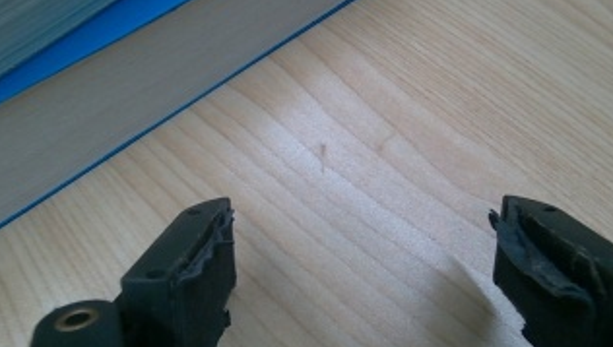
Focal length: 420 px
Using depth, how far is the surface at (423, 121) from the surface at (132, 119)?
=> The straight-line distance between the surface at (423, 121) and the surface at (132, 119) is 3.4in.
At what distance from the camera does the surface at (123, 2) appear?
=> In camera coordinates, the surface at (123, 2) has a depth of 4.2in.
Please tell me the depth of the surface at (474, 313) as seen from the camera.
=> The photo places the surface at (474, 313) at a depth of 4.1in.
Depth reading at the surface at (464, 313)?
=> The surface at (464, 313) has a depth from the camera of 4.1in.
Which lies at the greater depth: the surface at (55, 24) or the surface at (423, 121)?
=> Between the surface at (55, 24) and the surface at (423, 121), the one lying at greater depth is the surface at (423, 121).
